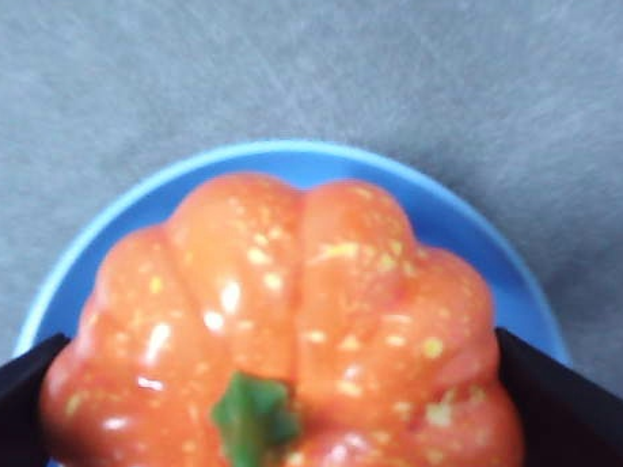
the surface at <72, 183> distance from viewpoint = 8.3 inches.
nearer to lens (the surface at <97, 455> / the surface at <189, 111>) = The surface at <97, 455>.
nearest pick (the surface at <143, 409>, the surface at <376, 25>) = The surface at <143, 409>.
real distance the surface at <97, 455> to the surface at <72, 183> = 5.5 inches.
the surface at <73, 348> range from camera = 3.9 inches.
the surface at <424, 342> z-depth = 3.6 inches.
